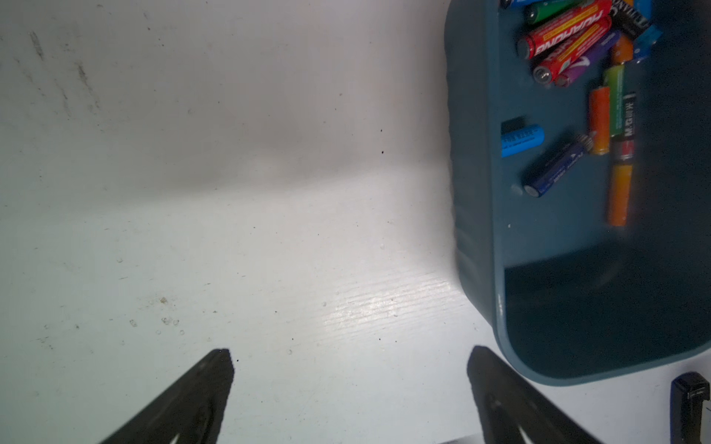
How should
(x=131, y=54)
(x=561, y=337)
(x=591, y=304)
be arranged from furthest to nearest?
(x=591, y=304) > (x=561, y=337) > (x=131, y=54)

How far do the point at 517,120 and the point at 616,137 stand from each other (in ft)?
0.25

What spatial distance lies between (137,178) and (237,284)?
0.295 ft

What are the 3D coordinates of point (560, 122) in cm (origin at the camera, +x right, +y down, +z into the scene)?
(14.9, -6.5, 17.8)

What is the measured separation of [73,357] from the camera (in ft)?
0.58

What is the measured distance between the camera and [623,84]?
0.550 feet

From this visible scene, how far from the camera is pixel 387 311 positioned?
195 millimetres

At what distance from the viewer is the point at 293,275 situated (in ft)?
0.60

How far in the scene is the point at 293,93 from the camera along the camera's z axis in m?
0.16

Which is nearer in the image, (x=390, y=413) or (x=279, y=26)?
(x=279, y=26)

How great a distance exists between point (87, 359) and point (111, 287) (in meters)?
0.06

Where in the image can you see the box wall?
[473, 192]

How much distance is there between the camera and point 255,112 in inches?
6.27

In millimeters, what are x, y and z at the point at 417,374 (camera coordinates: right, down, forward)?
(54, 122, 209)

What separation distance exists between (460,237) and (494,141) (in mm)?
72

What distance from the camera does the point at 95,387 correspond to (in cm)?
18.4

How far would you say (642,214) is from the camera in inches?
7.31
